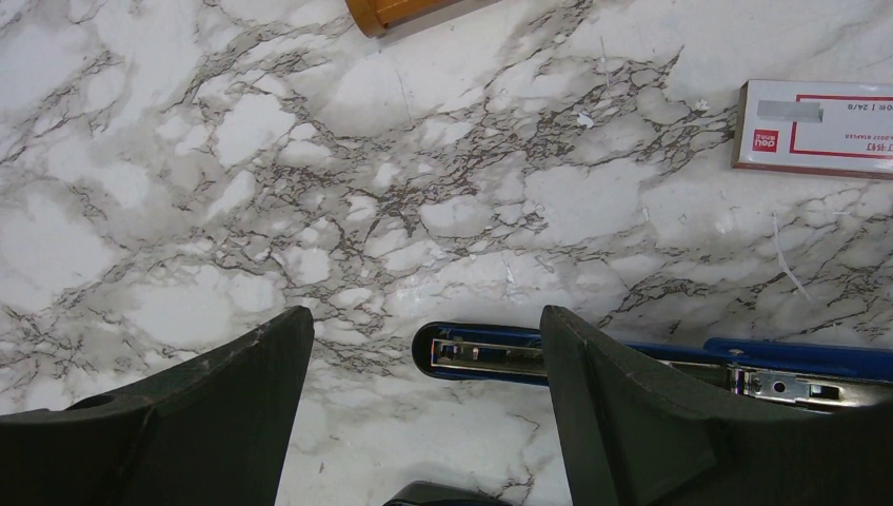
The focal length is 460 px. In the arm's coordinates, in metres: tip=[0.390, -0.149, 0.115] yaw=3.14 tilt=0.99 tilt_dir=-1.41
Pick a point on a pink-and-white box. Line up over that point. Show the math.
Pink-and-white box: pixel (813, 125)
Where the gripper would land: (479, 311)
Gap right in the picture ≈ 0.154 m
Gap up in the picture ≈ 0.081 m
Picture right, in the arm's axes = (cos(yaw), sin(yaw)) = (cos(3.14), sin(3.14)) = (-1.000, 0.002)
Picture up, in the arm's axes = (-sin(yaw), cos(yaw)) = (-0.002, -1.000)
Move = gap right * picture right + gap up * picture up = 0.154 * (-1.000, 0.002) + 0.081 * (-0.002, -1.000) = (-0.154, -0.081) m
New position = tip + move = (0.390, -0.149) + (-0.154, -0.081) = (0.236, -0.230) m
Distance to move = sqrt((-0.154)^2 + (-0.081)^2) = 0.174 m
Already lined up (within 0.02 m)? 0.174 >= 0.02, so no
